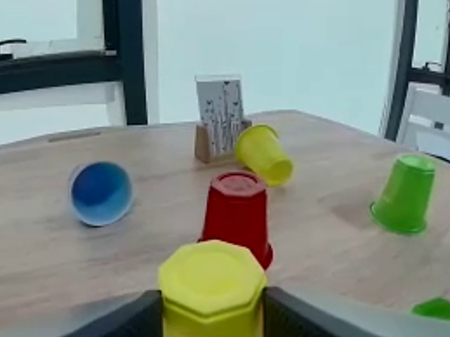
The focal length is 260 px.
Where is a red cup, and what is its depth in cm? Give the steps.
Location: (235, 202)
Endpoints: (206, 211), (266, 222)
Size in pixels = √((266 - 206)² + (222 - 211)²) = 61 px
True size ≈ 4.9 cm
Distance from the camera = focal length · true size / size in pixels = 260 · 4.9 / 61 = 20.9 cm
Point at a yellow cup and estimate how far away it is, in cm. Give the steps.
Location: (261, 151)
Endpoints: (248, 129), (278, 185)
Size in pixels = √((278 - 248)² + (185 - 129)²) = 64 px
True size ≈ 9.1 cm
Distance from the camera = focal length · true size / size in pixels = 260 · 9.1 / 64 = 37.0 cm
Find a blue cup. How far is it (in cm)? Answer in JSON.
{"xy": [99, 186], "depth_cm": 28.9}
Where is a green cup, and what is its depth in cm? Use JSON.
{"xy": [400, 205], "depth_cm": 25.3}
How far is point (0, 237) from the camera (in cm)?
24.6
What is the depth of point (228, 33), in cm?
99.7
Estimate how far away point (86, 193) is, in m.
0.28
